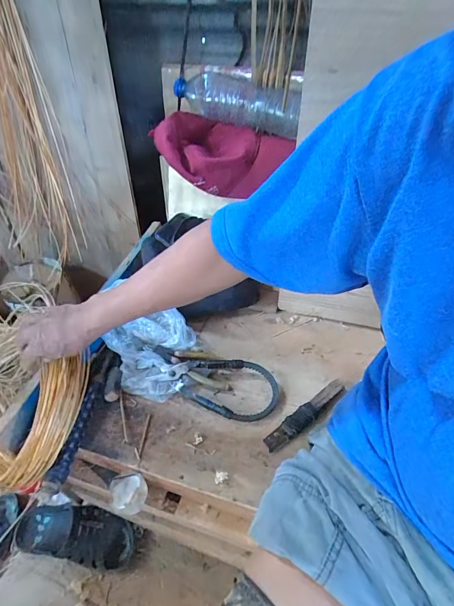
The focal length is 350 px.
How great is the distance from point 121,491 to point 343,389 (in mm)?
381

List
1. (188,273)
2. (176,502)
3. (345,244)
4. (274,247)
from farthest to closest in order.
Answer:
(176,502), (188,273), (274,247), (345,244)

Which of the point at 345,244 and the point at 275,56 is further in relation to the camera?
the point at 275,56

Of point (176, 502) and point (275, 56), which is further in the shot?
point (275, 56)

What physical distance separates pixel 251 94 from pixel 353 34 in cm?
21.5

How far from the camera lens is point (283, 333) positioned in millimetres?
691

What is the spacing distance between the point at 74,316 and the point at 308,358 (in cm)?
40.6

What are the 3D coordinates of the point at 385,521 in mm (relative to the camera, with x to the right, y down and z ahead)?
(154, 213, 345)

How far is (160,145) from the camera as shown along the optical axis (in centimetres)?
65.5

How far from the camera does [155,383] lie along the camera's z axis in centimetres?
60.0

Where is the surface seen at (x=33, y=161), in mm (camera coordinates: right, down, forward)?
(-440, -323, 807)

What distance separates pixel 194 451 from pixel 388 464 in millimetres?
280

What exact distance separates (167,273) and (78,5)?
458mm

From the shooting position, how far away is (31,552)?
697 millimetres

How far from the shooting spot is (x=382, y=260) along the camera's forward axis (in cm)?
25.8

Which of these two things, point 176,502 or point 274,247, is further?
point 176,502

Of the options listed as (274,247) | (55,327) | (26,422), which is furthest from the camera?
(26,422)

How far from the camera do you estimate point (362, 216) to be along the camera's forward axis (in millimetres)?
256

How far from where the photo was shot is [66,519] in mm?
741

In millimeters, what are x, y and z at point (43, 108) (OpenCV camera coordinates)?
(-393, -416, 757)

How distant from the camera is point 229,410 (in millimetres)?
565

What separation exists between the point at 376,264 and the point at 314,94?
15.85 inches

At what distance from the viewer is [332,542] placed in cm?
33.3
